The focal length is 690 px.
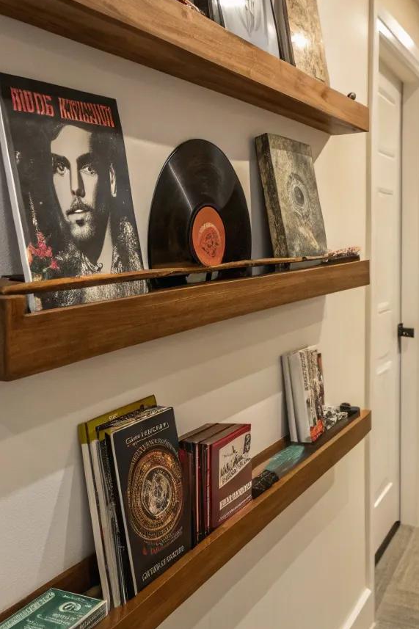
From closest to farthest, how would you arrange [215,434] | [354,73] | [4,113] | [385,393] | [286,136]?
[4,113]
[215,434]
[286,136]
[354,73]
[385,393]

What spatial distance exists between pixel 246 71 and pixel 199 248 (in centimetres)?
33

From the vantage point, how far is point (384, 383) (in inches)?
123

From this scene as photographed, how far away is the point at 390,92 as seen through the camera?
299cm

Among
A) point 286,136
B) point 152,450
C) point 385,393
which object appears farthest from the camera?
point 385,393

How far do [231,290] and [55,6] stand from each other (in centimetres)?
55

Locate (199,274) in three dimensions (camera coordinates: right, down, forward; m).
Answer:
(-0.02, -0.07, 1.26)

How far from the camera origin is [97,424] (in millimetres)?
1067

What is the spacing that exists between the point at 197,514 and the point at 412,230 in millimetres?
2357

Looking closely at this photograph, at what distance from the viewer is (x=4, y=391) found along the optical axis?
91cm

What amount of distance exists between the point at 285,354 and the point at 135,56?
2.92 ft

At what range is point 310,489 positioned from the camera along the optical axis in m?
1.94

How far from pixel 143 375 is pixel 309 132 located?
95cm

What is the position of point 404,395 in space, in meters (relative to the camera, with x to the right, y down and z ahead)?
(0.96, 0.40, 3.38)

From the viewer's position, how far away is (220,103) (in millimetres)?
1377

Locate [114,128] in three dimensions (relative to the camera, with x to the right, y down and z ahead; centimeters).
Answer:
(-14, -28, 104)

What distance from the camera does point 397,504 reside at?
11.1 feet

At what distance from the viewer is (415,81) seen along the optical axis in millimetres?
3105

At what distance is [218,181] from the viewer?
53.0 inches

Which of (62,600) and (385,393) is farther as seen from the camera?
(385,393)

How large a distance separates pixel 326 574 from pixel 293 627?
269 millimetres

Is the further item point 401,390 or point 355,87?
point 401,390

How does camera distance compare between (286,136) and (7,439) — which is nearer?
(7,439)
